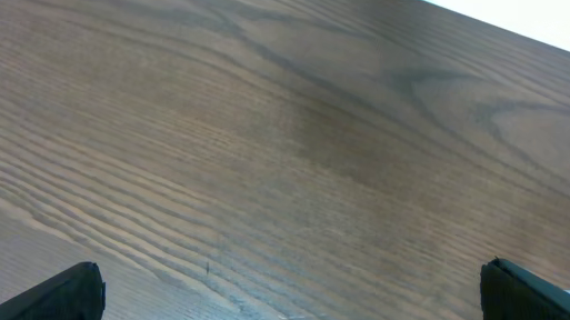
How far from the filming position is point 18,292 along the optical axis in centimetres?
32.3

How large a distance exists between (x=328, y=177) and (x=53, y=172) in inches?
10.04

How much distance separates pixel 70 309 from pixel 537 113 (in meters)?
0.405

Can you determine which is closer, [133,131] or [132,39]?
[133,131]

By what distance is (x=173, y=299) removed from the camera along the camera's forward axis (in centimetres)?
31.6

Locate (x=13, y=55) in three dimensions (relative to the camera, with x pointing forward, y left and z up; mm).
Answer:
(377, 274, 107)

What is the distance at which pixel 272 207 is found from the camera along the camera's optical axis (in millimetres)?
331

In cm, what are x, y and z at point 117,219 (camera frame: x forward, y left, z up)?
(33.4, 15.0, -5.3)

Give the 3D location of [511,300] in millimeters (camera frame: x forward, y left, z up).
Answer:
(73, -48, -30)

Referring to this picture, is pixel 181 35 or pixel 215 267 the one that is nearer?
pixel 215 267

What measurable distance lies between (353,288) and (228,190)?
14.1 cm

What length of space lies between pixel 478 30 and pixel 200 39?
0.959 ft

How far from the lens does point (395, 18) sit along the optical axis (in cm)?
37.2

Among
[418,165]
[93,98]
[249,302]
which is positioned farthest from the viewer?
[93,98]

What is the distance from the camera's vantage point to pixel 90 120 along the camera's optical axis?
0.357 m

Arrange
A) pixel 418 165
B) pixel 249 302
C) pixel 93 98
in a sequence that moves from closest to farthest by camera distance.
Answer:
pixel 249 302 < pixel 418 165 < pixel 93 98

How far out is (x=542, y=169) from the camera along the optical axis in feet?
1.081

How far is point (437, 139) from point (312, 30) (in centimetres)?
16.8

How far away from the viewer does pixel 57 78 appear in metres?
0.369

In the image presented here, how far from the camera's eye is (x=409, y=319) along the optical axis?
30.5cm

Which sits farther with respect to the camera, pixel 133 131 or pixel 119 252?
pixel 133 131

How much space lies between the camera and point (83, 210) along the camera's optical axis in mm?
337

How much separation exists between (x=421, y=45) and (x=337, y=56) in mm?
90
